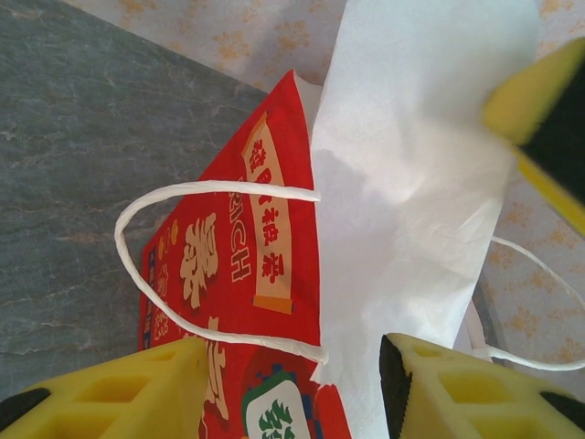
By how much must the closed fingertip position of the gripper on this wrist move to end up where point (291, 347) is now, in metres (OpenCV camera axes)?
(0.000, 0.011, 0.037)

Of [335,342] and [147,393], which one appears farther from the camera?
[335,342]

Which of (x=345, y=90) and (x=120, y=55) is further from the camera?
(x=120, y=55)

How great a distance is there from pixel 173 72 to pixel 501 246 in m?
0.74

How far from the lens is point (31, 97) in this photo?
377 mm

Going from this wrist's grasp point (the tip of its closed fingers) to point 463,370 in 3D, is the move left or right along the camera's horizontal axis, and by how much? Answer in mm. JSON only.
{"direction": "right", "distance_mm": 33}

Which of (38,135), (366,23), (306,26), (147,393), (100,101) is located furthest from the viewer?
(306,26)

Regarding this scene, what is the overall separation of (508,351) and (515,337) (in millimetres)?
34

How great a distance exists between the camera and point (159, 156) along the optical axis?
1.425ft

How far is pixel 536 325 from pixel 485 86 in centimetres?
72.3

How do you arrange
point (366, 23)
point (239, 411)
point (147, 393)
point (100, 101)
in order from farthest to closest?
point (100, 101) > point (239, 411) > point (366, 23) > point (147, 393)

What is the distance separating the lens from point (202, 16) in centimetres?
49.8

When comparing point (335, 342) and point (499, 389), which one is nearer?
point (499, 389)

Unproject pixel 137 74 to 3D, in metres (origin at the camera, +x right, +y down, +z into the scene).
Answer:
(-0.197, -0.191, 0.467)

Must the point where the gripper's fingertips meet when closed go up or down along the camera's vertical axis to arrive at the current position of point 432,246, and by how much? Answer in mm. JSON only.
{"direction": "up", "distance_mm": 23}

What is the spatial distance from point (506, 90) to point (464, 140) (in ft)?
0.10

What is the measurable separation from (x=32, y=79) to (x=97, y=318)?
10.62 inches

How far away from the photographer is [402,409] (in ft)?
0.25

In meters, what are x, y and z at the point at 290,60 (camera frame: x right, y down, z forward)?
(0.003, -0.254, 0.571)

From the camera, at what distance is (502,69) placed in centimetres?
14.4

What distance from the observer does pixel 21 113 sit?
36.4 cm

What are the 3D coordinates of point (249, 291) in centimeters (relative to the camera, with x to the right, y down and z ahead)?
(-2.0, 3.6, 18.0)

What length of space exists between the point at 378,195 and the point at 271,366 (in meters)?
0.09

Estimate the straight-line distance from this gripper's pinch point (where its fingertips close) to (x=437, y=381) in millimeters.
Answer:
38

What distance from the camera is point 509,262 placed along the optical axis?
760 mm

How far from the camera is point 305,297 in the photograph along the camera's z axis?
0.14m

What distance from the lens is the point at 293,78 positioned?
179mm
